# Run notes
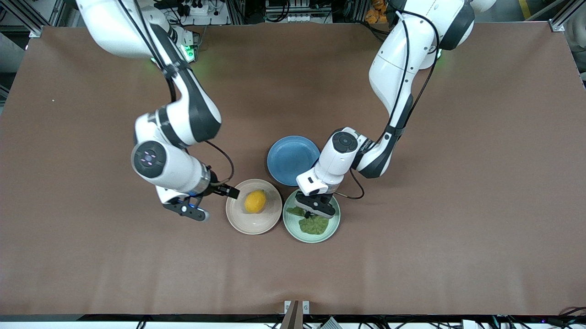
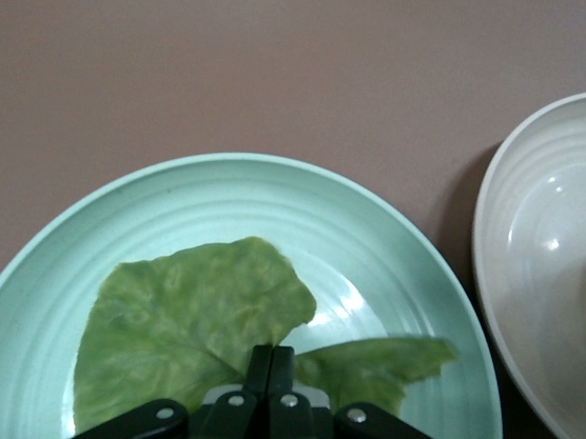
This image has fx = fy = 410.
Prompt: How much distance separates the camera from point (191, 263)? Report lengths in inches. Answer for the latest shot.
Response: Roughly 6.8 inches.

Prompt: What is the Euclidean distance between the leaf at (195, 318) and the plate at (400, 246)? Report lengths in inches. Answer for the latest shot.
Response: Roughly 3.6 inches.

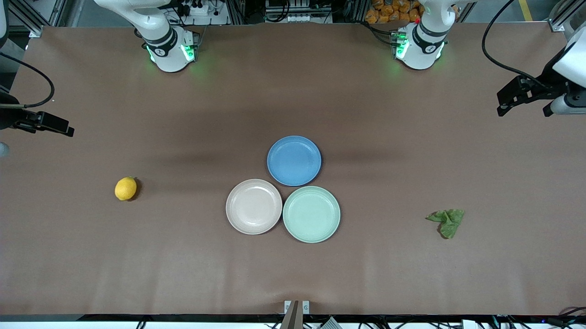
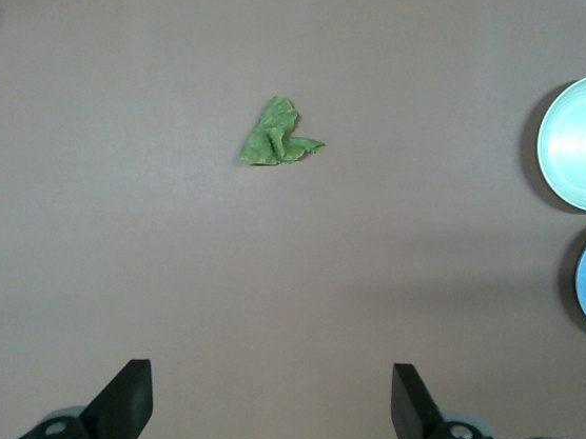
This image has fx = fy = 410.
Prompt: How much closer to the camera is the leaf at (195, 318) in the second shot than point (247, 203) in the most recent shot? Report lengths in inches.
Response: 18.4 inches.

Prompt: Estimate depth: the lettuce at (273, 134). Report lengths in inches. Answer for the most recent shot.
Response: Roughly 23.8 inches.

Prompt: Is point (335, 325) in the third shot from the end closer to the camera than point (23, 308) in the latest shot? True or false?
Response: True.

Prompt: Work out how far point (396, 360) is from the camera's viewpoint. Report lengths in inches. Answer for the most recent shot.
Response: Roughly 25.0 inches.

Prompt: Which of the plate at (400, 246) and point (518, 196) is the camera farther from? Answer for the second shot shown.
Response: Point (518, 196).

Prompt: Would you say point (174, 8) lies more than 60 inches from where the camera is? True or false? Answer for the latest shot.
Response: False.

